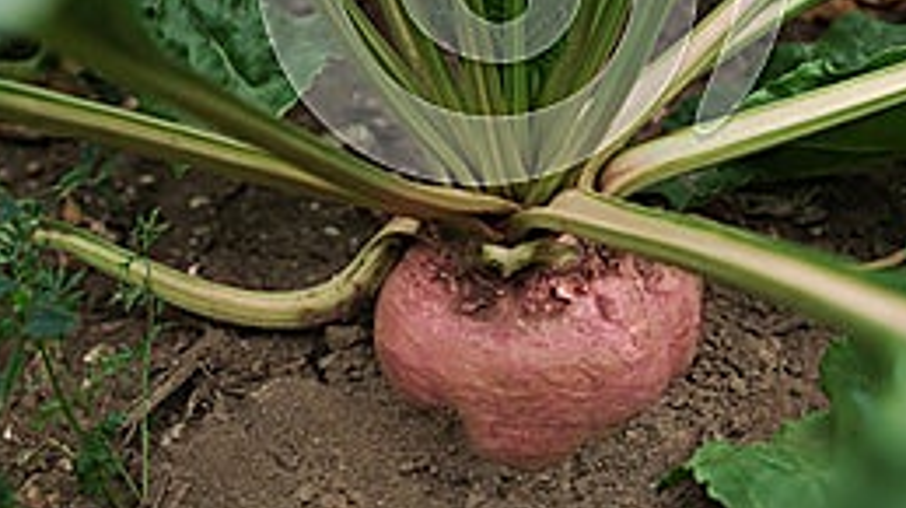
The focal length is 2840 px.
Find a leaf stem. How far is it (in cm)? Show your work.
Position in the image: (239, 299)
Edge pixels: (36, 239), (376, 289)
Apparent span = √((376 − 36)² + (289 − 239)²) = 344 px
Actual span ≈ 12.0 cm
Depth = focal length × actual span / apparent span = 2840 × 12.0 / 344 = 99.1 cm
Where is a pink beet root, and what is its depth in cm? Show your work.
Position in the image: (536, 345)
Edge pixels: (376, 348), (697, 345)
Apparent span = √((697 − 376)² + (348 − 345)²) = 321 px
Actual span ≈ 10.8 cm
Depth = focal length × actual span / apparent span = 2840 × 10.8 / 321 = 95.6 cm
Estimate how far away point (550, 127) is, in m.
0.961
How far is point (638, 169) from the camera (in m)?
0.970
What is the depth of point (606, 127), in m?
0.977
